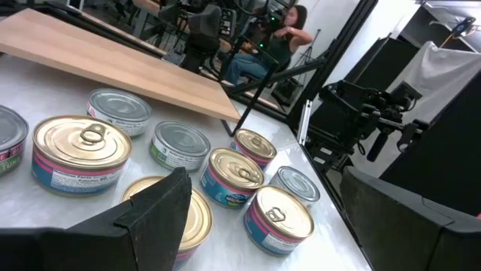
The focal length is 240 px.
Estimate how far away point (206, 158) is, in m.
0.39
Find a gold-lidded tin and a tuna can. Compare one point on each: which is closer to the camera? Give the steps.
Gold-lidded tin: at (249, 143), depth ≈ 39.9 cm
Tuna can: at (83, 147), depth ≈ 23.3 cm
Compare the depths: 23.3 < 39.9
Closer to the camera: tuna can
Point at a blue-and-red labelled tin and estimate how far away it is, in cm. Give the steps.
Pixel: (278, 218)
Opposite edges: (254, 199), (298, 243)
Apparent span = sqrt((298 - 254)^2 + (243 - 199)^2) = 62 px
Physical span ≈ 7.4 cm
Distance = focal length * physical span / apparent span = 240 * 7.4 / 62 = 28.6 cm
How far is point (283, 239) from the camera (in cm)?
28.7
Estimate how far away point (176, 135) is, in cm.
34.9
